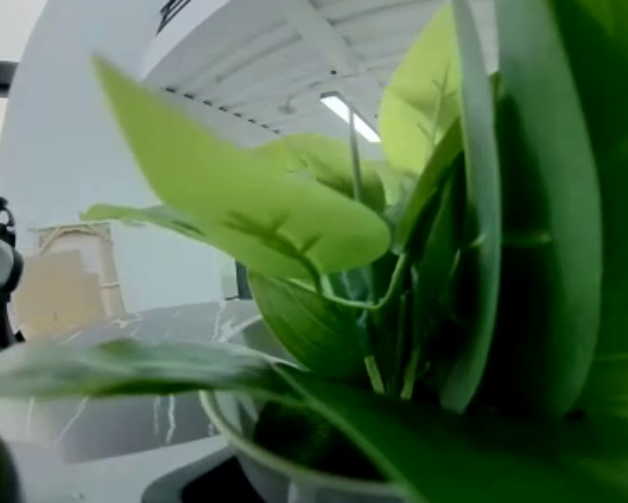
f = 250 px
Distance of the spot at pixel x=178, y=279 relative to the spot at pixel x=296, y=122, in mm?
2522 millimetres
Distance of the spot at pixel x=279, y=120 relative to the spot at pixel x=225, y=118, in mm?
719 millimetres
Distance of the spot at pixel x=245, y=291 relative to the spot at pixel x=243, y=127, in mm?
2217 millimetres
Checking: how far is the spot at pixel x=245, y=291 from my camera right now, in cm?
338.0 centimetres
